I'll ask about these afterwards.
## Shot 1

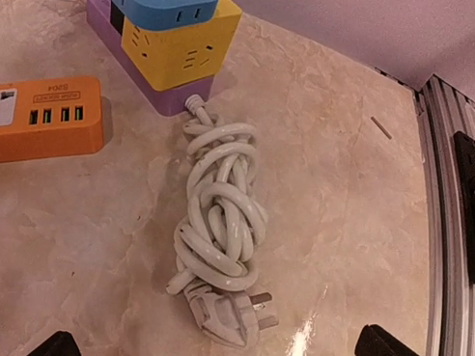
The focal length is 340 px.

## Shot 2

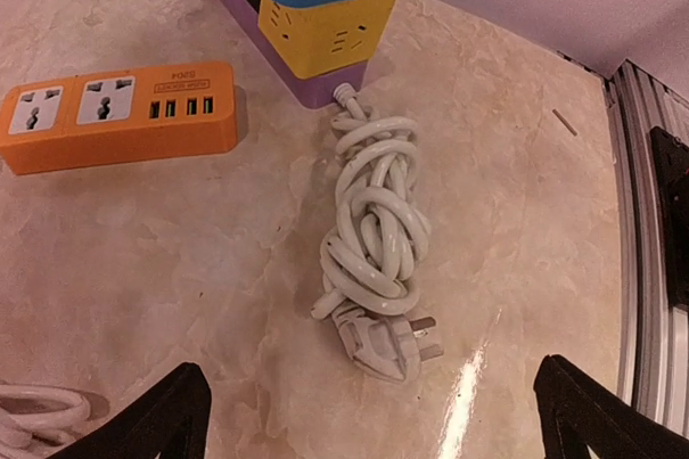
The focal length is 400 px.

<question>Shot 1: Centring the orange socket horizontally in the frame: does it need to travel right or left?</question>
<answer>Right</answer>
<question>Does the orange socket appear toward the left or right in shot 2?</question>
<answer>Left</answer>
